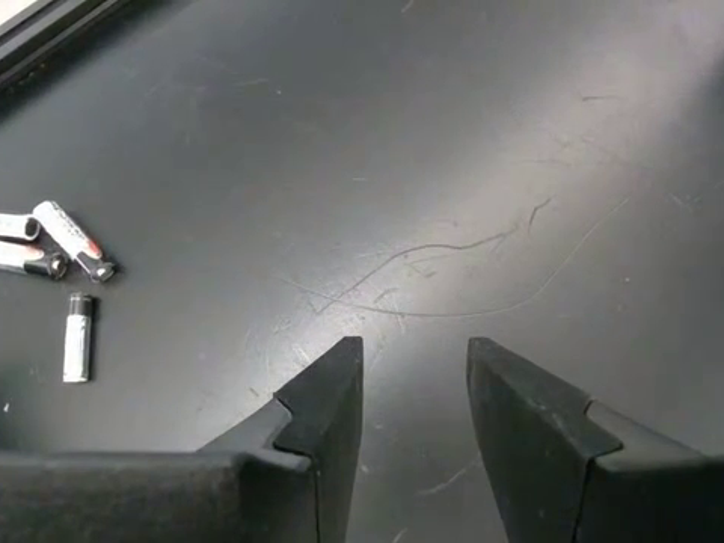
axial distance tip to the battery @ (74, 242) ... 15.2 centimeters
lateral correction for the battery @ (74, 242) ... 16.8 centimeters left
